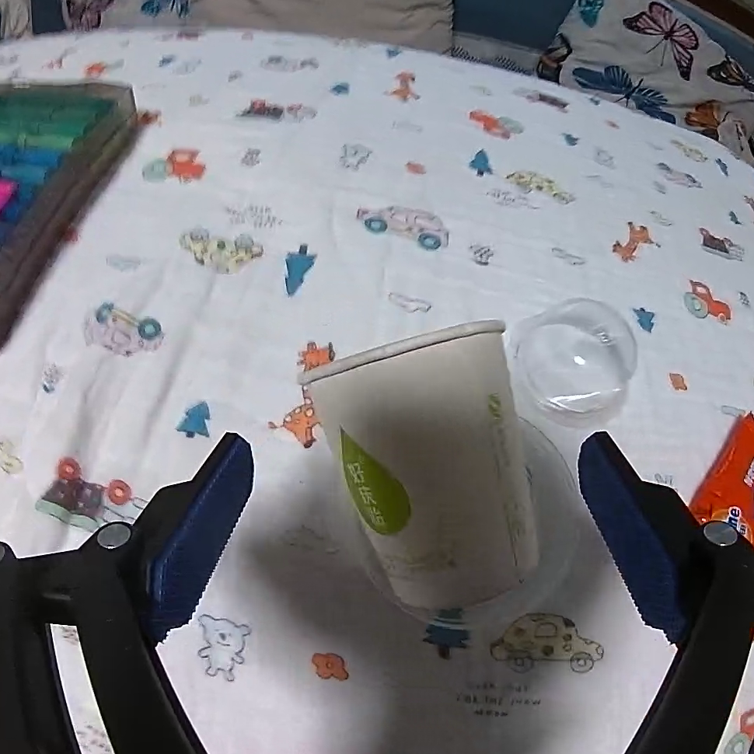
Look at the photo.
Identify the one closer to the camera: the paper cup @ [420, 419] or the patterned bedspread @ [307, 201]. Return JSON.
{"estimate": "paper cup"}
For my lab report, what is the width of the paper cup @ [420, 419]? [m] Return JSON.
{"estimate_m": 0.054}
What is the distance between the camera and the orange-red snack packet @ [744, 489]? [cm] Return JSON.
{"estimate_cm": 19.2}
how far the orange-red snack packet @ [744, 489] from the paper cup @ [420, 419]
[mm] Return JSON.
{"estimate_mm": 191}
